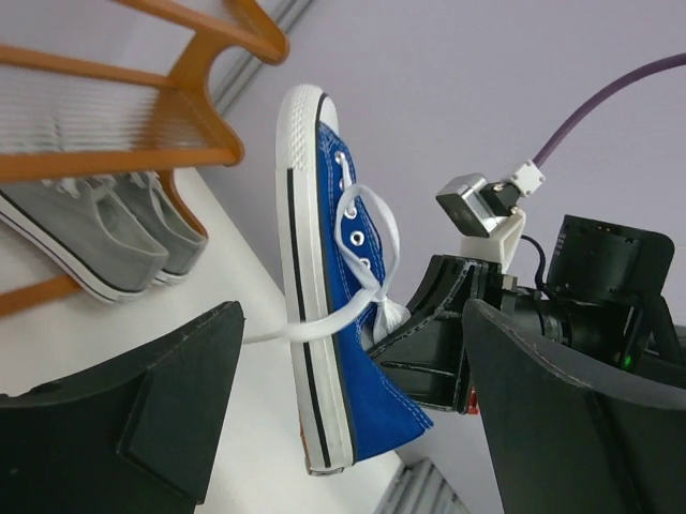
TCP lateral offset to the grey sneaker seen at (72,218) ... left: 27.6 centimeters
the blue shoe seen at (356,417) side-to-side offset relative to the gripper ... right: 0.3 centimeters
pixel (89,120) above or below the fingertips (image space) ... above
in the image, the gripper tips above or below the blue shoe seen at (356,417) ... above
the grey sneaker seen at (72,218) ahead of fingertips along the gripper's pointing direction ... 20.9 centimeters
